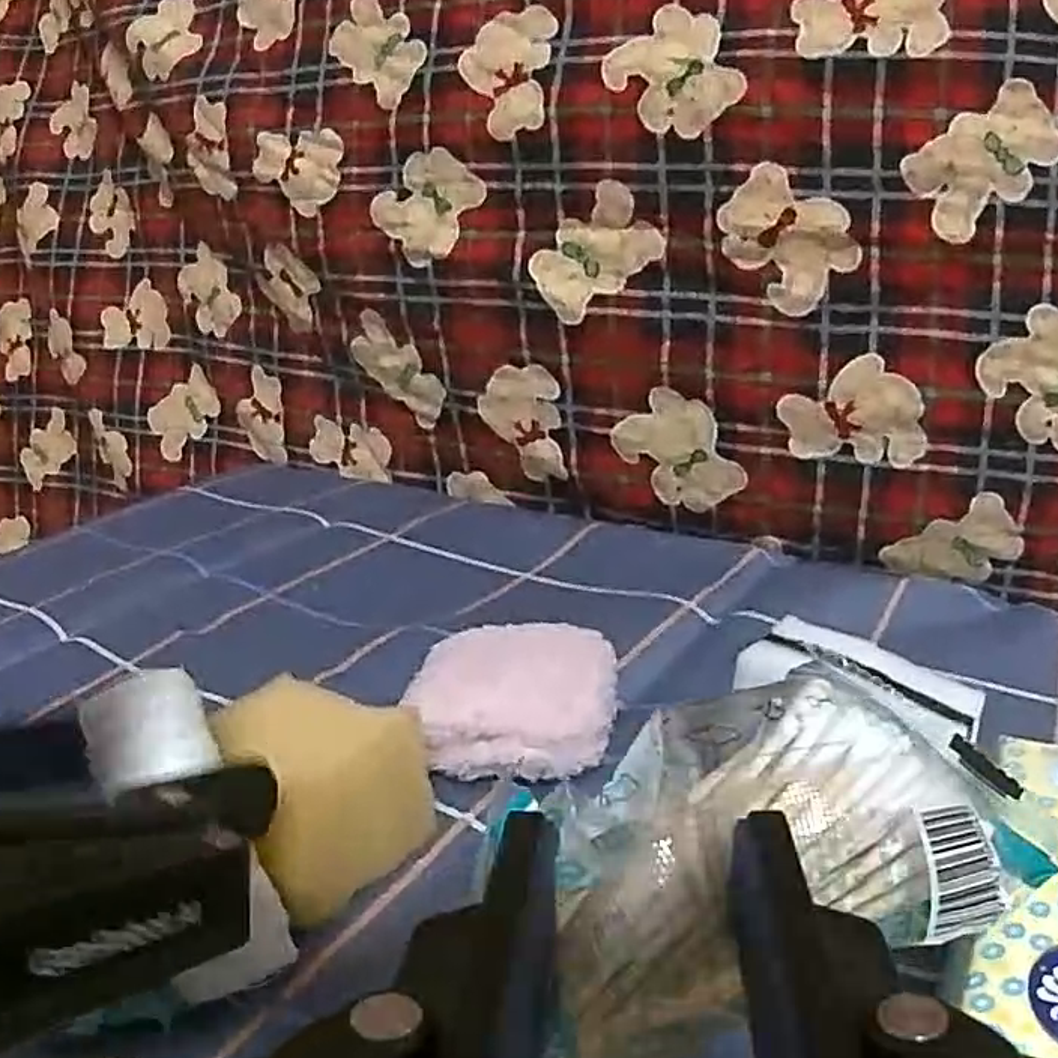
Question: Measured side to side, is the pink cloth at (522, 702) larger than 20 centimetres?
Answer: nope

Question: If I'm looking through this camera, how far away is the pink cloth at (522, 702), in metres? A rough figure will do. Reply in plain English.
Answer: The distance from the camera to the pink cloth at (522, 702) is 0.29 metres.

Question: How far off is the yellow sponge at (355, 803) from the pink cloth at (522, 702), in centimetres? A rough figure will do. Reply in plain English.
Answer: Measured point to point, the pink cloth at (522, 702) and the yellow sponge at (355, 803) are 7 centimetres apart.

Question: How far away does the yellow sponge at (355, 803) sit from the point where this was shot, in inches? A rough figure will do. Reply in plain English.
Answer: The z-distance from the camera to the yellow sponge at (355, 803) is 9 inches.

